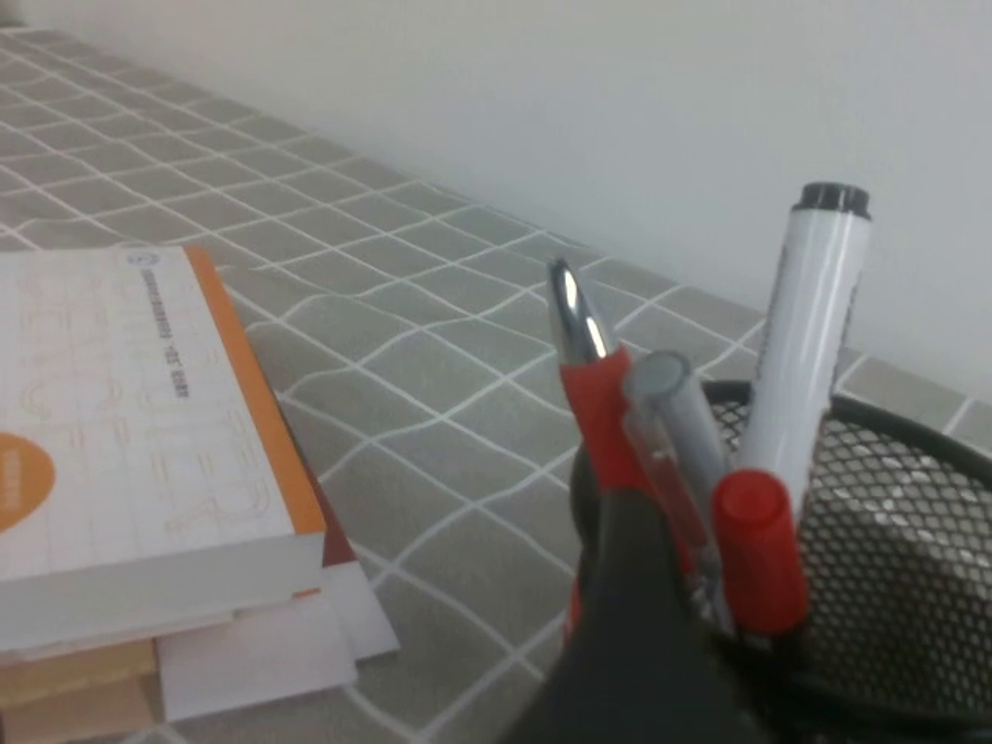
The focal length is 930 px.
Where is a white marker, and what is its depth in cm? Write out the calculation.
Pixel: (828, 231)
Edge pixels: (766, 340), (838, 357)
Size in the image = √((838 - 766)² + (357 - 340)²) = 74 px
Actual size ≈ 1.3 cm
Distance = focal length · actual size / size in the image = 930 · 1.3 / 74 = 16.3 cm
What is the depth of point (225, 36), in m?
0.723
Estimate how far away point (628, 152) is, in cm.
53.0
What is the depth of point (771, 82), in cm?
46.5
